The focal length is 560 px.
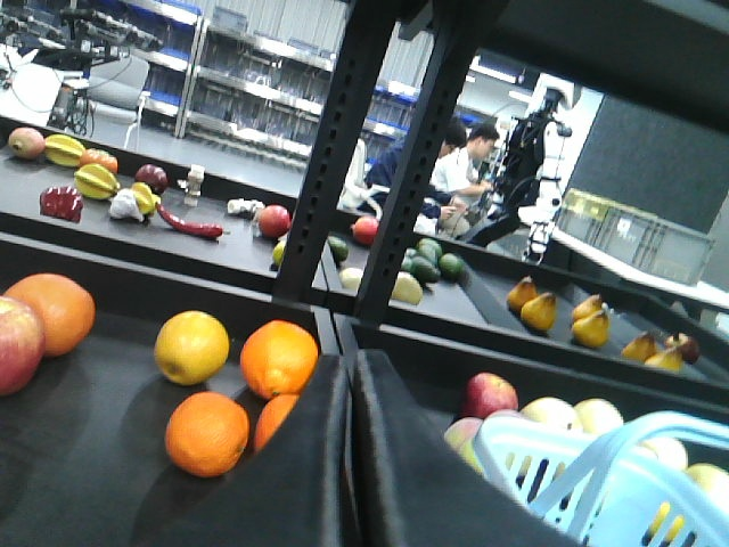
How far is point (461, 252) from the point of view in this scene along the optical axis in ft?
5.528

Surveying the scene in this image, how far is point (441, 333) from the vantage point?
3.161 ft

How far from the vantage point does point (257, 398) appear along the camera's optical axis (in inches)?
26.94

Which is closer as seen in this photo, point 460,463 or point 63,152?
point 460,463

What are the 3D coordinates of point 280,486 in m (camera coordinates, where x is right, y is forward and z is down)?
(-0.009, 0.070, 0.029)

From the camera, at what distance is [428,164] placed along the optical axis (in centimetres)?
80.3

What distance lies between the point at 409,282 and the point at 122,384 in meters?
0.618

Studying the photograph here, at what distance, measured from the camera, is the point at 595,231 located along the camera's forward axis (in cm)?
270.3

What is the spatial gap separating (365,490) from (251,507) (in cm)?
3.7

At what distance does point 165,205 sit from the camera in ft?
4.440

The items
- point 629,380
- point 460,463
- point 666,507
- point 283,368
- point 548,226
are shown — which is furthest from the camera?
point 548,226

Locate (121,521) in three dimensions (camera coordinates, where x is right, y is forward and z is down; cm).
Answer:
(-18.4, 45.1, 21.4)

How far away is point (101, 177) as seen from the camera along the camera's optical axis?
1234 mm

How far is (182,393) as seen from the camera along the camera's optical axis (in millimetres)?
647

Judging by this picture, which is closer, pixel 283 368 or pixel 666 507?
pixel 666 507

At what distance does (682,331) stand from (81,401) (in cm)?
162.6

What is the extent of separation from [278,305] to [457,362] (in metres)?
0.289

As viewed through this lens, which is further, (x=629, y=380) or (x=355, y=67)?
(x=629, y=380)

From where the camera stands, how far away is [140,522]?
45.6 centimetres

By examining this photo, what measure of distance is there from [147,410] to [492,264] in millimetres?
1292

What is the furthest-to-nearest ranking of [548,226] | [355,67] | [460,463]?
[548,226] > [355,67] > [460,463]

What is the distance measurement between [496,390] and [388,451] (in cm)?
73.1

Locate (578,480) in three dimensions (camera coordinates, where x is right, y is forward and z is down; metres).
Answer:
(0.137, 0.346, 0.139)
